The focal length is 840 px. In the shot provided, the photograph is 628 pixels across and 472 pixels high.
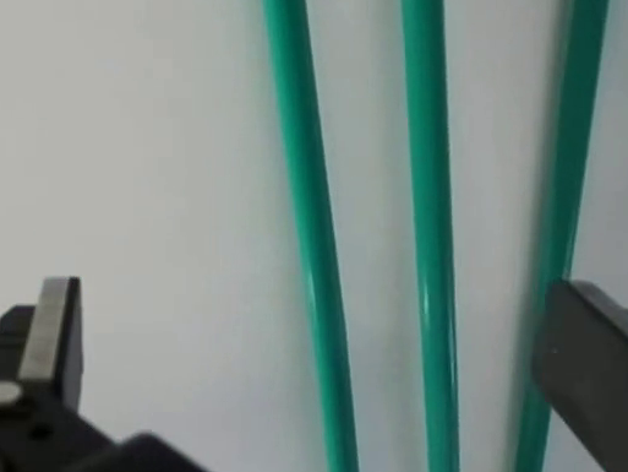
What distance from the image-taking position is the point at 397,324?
0.26m

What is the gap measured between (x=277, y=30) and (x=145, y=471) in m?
0.13

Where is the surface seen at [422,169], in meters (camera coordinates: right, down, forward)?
(0.027, -0.017, 0.224)

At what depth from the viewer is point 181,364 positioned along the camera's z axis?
0.808ft

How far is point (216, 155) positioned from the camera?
0.21 meters

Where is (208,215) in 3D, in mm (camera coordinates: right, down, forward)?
(-28, -6, 222)

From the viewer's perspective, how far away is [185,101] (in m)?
0.20

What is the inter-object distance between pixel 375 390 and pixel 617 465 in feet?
0.43

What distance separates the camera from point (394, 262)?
0.806ft

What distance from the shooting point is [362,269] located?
24.4 cm

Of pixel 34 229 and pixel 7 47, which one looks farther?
pixel 34 229

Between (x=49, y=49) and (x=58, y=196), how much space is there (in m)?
0.04

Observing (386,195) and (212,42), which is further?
(386,195)

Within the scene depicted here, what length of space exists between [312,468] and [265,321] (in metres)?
0.06

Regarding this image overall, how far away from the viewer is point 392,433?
281 millimetres

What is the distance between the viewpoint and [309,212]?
22.3 cm

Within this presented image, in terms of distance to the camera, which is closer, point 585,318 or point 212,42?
point 585,318
